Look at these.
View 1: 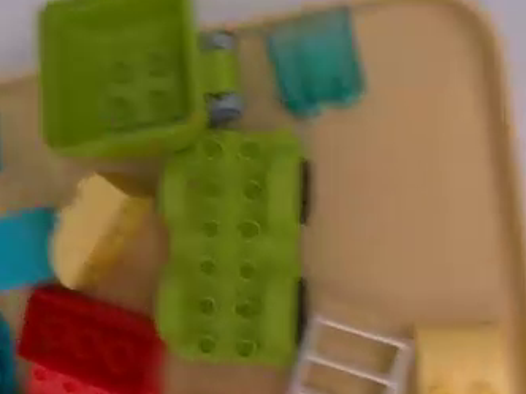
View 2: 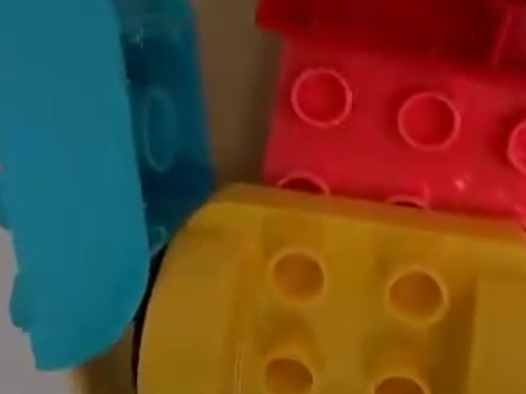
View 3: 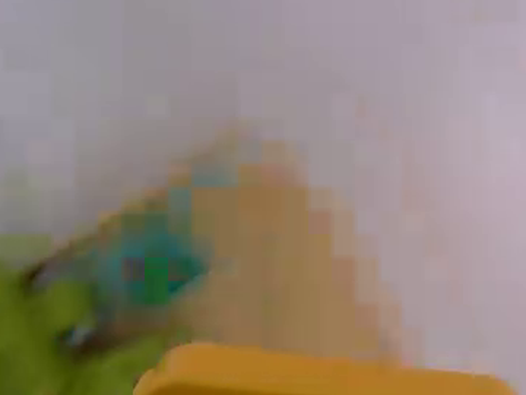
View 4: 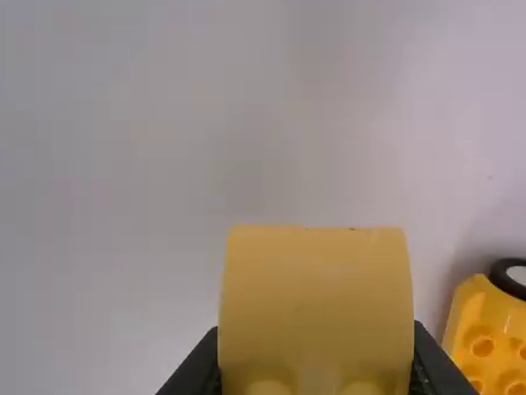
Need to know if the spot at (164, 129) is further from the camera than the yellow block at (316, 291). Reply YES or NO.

YES

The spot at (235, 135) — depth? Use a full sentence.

From the lens, the spot at (235, 135) is about 153 millimetres away.

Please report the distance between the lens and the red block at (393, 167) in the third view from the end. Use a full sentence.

The camera sees the red block at (393, 167) in the third view from the end at a depth of 105 millimetres.

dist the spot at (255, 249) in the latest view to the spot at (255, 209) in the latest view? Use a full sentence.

In the real scene, the spot at (255, 249) in the latest view and the spot at (255, 209) in the latest view are separated by 76 millimetres, point to point.

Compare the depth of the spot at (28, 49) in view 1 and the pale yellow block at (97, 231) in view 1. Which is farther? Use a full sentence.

For the spot at (28, 49) in view 1 versus the pale yellow block at (97, 231) in view 1, the deeper object is the spot at (28, 49) in view 1.

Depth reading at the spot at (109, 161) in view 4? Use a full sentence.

The camera's distance to the spot at (109, 161) in view 4 comes out to 158 millimetres.

